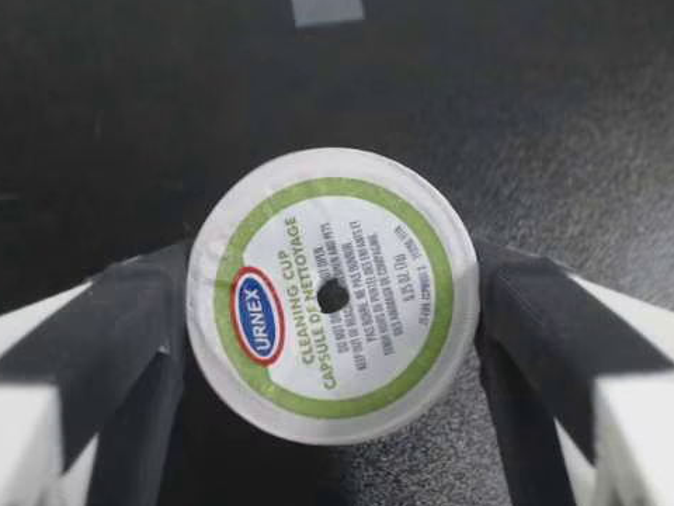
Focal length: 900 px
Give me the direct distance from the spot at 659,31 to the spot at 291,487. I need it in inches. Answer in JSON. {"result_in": 5.8}
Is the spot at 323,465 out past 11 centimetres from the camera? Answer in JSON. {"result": true}
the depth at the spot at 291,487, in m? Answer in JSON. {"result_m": 0.201}
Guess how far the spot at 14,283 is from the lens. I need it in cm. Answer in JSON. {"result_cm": 20.8}
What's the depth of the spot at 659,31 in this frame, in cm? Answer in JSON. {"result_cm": 23.0}
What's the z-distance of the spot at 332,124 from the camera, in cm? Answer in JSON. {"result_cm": 22.1}
